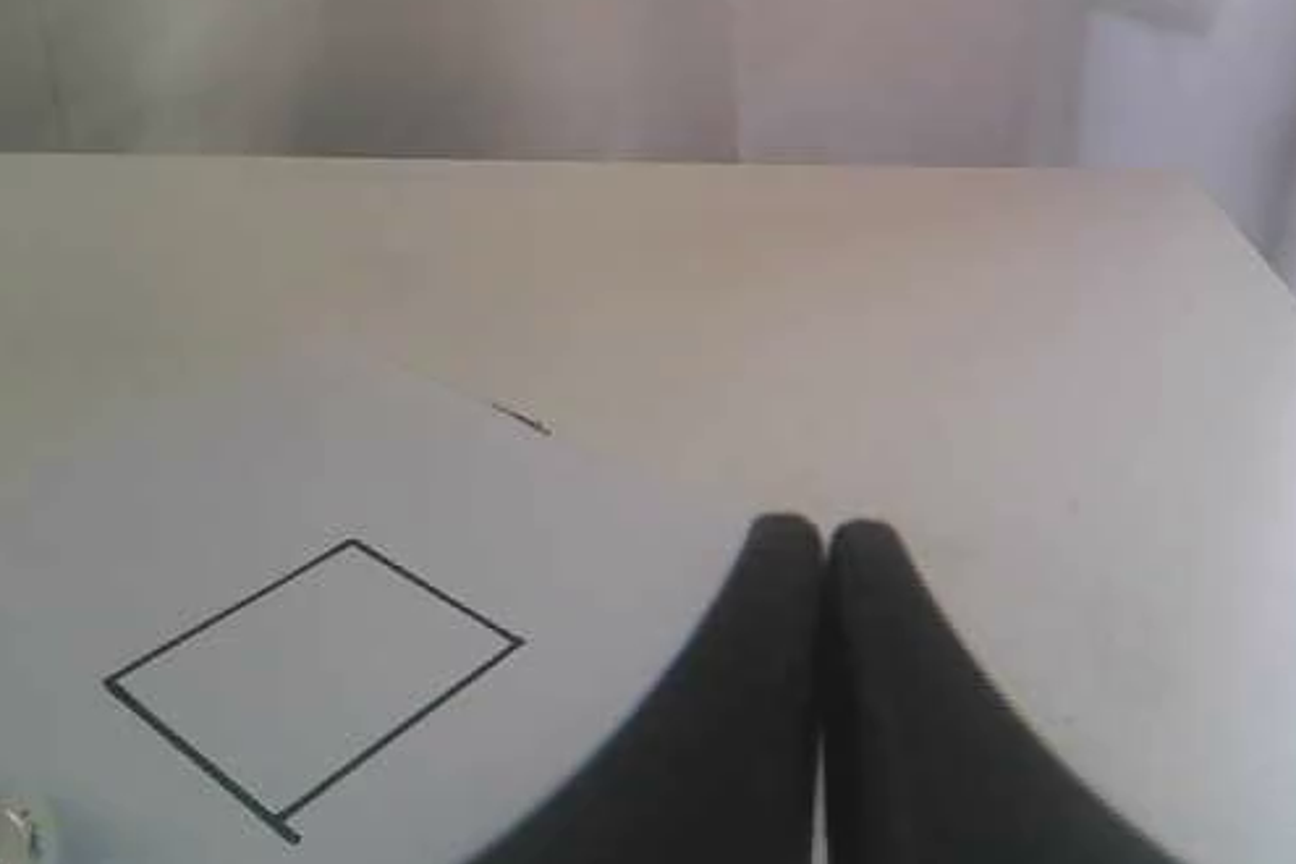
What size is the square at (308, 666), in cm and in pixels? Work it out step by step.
Physical size ≈ 8.3 cm
Edges: (198, 763), (414, 573)
Apparent size = √((414 − 198)² + (763 − 573)²) = 288 px
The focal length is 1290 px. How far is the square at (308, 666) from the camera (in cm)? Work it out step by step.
Distance = focal length × physical size ÷ apparent size = 1290 × 8.3 ÷ 288 = 37.2 cm
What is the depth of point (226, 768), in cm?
34.7
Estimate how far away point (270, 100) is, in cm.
73.3
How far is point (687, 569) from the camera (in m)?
0.42
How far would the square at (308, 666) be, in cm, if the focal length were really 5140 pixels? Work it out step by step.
Distance = focal length × physical size ÷ apparent size = 5140 × 8.3 ÷ 288 = 148.1 cm
